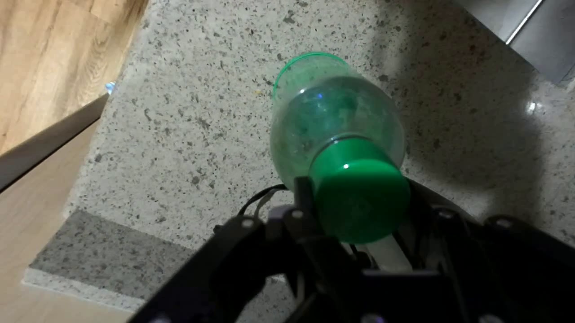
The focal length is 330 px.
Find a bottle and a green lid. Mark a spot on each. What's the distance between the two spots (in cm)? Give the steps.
Bottle: at (336, 136), depth ≈ 16.9 cm
Green lid: at (360, 183), depth ≈ 13.7 cm
Offset across the image ≈ 2.3 cm
Depth offset = 16.9 - 13.7 = 3.2 cm
Straight-line distance = sqrt(offset across the image^2 + depth offset^2) = sqrt(2.3^2 + 3.2^2) = 3.9 cm
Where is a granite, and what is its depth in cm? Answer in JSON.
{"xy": [176, 167], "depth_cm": 39.8}
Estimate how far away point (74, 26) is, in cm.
110.2
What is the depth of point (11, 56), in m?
1.11
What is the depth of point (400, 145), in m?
0.19
